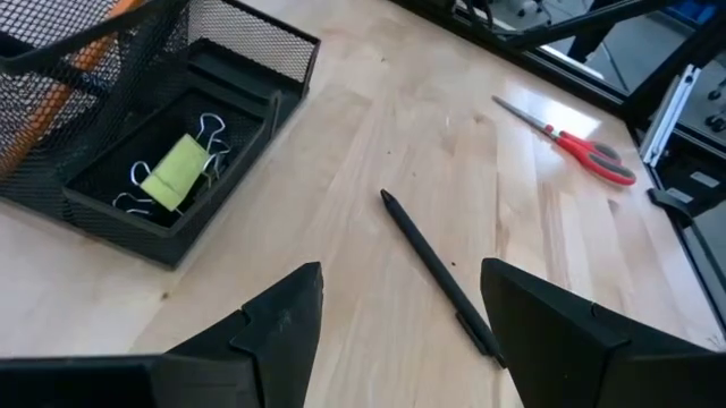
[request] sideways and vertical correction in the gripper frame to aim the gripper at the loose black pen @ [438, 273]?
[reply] right by 0.038 m, down by 0.070 m
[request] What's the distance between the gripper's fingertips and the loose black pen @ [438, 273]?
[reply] 0.144 m
